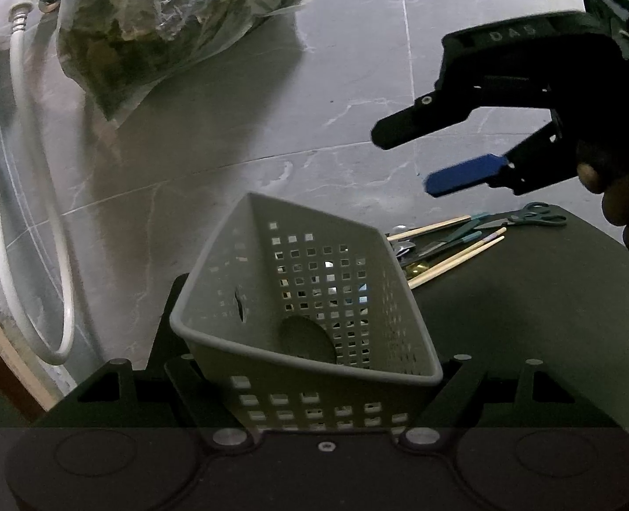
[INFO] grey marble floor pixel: (323, 92)
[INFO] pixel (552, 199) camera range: 0.504 m
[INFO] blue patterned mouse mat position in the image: Not found
